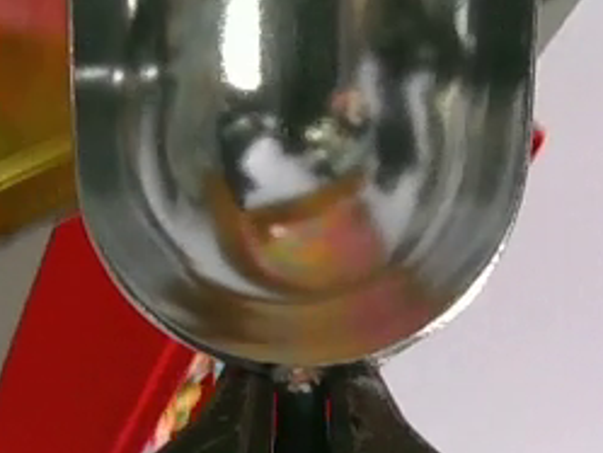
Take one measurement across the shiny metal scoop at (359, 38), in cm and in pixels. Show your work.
Physical size: about 5.8 cm
Edge pixels: (76, 38), (533, 38)
Size in pixels = 533 - 76 = 457 px
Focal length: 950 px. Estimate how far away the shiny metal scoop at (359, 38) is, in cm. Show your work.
Distance from the camera = focal length * physical size / size in pixels = 950 * 5.8 / 457 = 12.1 cm
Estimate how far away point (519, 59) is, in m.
0.123
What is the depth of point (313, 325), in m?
0.122
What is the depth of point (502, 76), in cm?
12.2
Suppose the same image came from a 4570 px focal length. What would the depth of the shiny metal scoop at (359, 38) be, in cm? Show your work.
Distance from the camera = focal length * physical size / size in pixels = 4570 * 5.8 / 457 = 58.0 cm
